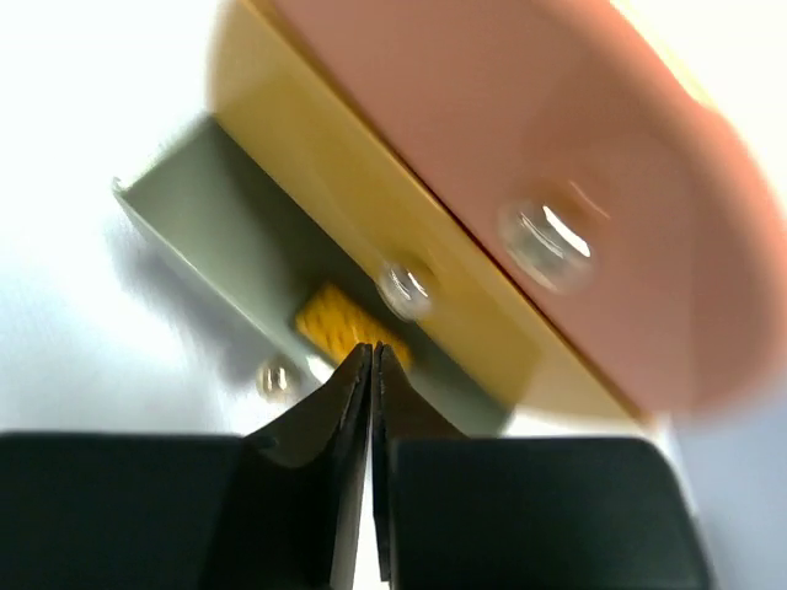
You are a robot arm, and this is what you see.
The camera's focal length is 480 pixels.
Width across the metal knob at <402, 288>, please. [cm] 2.3 cm
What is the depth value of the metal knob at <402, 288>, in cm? 18.8 cm
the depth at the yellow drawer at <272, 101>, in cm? 16.8 cm
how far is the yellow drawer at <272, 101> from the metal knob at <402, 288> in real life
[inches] 3.2 in
